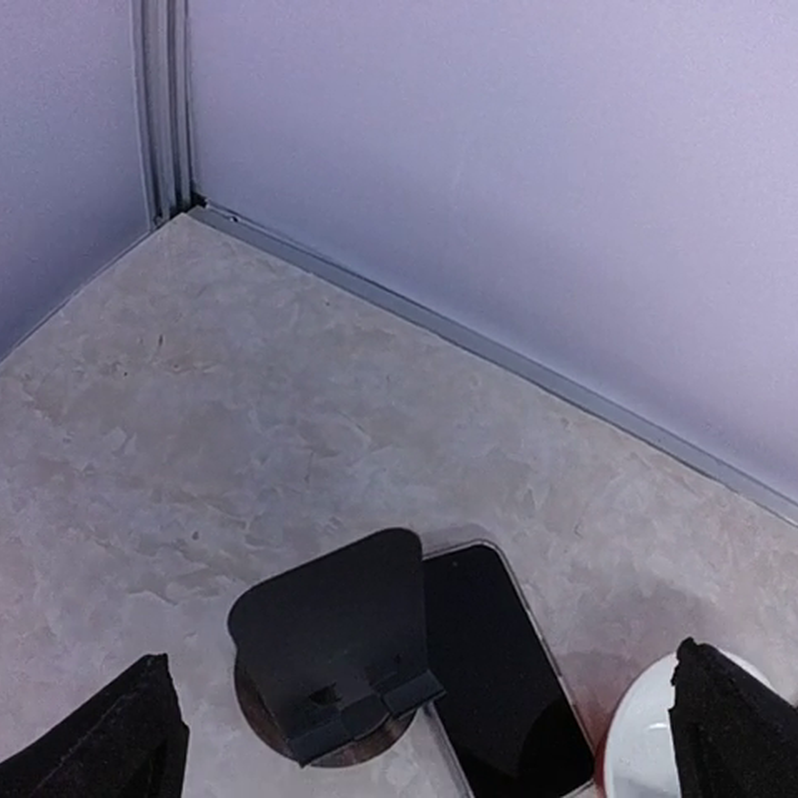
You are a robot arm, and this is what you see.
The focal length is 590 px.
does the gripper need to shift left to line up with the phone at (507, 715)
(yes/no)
No.

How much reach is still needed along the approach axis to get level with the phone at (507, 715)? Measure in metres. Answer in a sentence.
Ignoring sideways offset, the phone at (507, 715) is ahead of the fingertips along the gripper's axis by 0.105 m.

